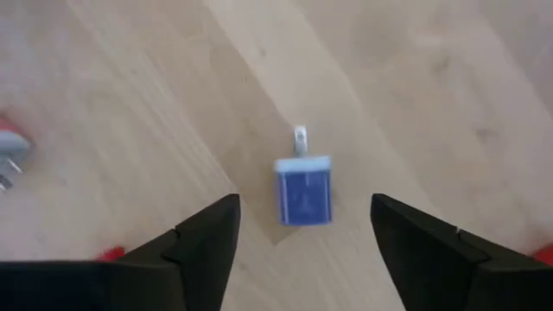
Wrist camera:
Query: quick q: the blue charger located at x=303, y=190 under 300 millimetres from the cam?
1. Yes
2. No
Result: 1. Yes
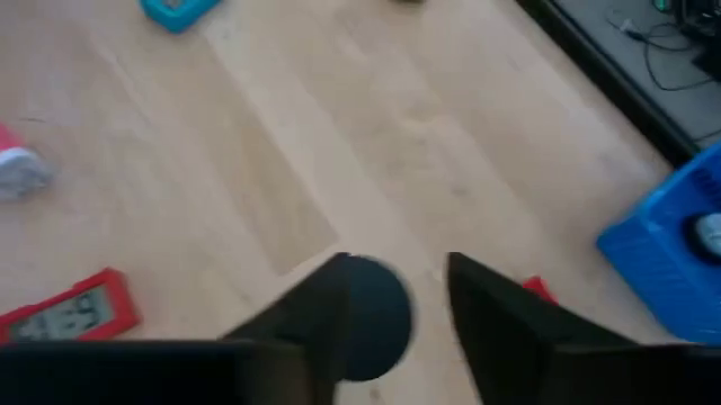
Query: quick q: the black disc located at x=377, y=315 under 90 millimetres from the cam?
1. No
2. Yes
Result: 1. No
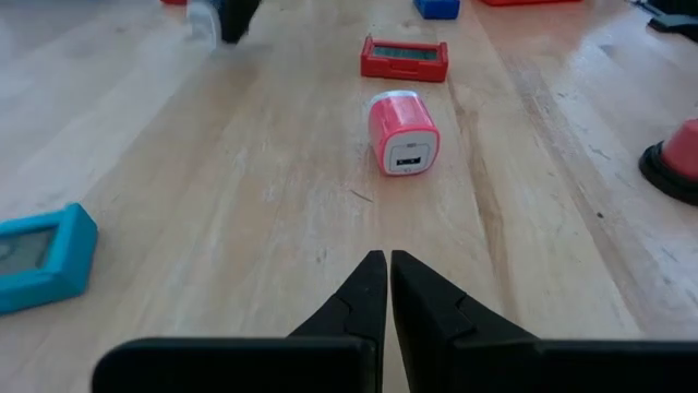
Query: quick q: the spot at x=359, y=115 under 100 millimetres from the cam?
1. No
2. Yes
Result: 1. No
